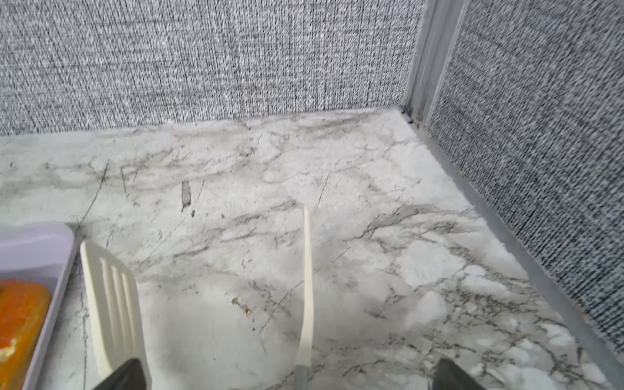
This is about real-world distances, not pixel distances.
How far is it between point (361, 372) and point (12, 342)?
217 millimetres

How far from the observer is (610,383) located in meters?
0.191

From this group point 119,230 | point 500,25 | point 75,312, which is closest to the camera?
point 75,312

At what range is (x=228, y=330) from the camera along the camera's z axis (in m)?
0.200

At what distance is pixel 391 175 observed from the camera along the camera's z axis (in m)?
0.334

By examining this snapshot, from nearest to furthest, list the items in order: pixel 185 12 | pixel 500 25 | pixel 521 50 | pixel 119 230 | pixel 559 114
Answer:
pixel 119 230 < pixel 559 114 < pixel 521 50 < pixel 500 25 < pixel 185 12

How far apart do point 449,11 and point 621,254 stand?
1.031 feet

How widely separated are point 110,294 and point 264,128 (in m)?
0.283

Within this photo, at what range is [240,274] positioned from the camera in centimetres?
23.4

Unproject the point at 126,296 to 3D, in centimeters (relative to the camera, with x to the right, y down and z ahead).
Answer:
(-11.7, 6.0, 17.2)

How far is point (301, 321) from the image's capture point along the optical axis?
0.682 feet

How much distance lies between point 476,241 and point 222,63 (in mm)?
371

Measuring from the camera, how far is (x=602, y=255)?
259 millimetres

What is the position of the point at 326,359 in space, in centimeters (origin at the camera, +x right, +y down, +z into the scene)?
(0.9, 10.2, 19.0)

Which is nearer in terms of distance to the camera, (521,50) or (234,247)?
(234,247)

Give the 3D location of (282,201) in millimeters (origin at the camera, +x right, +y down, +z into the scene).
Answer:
(-31, 7, 297)

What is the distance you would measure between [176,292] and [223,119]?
258mm

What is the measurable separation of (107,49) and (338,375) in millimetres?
446

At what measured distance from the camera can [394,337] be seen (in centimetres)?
20.4

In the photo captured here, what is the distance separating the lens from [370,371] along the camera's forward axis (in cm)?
18.7

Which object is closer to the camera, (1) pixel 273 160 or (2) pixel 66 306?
(2) pixel 66 306

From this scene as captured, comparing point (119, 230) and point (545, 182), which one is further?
point (545, 182)

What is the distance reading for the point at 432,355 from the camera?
196 millimetres
